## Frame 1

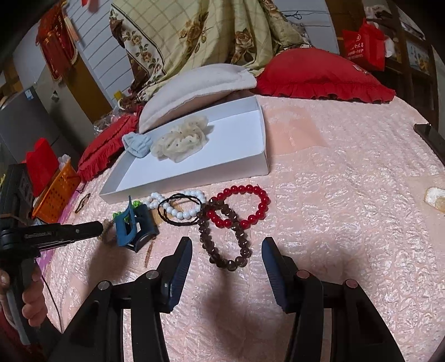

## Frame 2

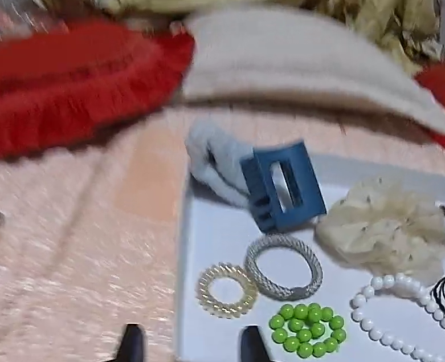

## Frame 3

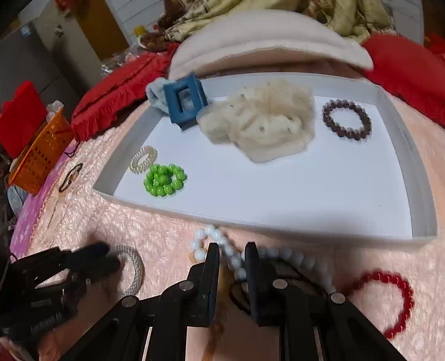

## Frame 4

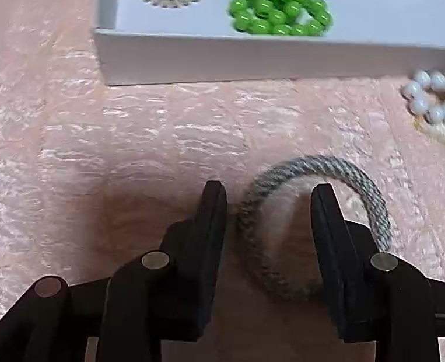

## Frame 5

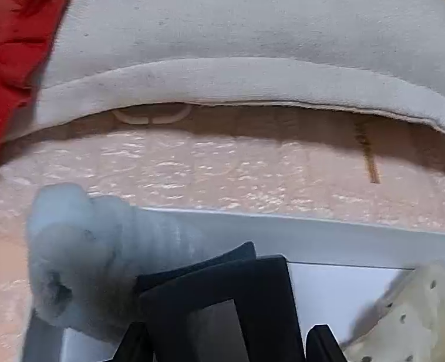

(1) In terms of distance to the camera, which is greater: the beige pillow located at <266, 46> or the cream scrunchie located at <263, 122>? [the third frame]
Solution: The beige pillow is further.
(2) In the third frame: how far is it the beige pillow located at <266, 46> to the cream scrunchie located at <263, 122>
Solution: Estimated: 18.3 cm.
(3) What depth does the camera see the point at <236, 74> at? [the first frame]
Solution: 34.9 cm, roughly.
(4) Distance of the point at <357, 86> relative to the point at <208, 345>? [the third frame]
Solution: Straight line: 32.0 cm.
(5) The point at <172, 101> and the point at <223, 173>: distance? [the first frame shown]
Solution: I'd say 34.1 cm.
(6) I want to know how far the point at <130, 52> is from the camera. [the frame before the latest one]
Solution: It's roughly 12.5 cm from the lens.
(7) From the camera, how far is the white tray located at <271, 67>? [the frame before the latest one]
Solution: 14.4 cm, roughly.
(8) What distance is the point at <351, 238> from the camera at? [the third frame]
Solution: It's 10.4 cm away.
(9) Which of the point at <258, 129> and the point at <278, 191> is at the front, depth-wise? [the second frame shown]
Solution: The point at <278, 191> is in front.
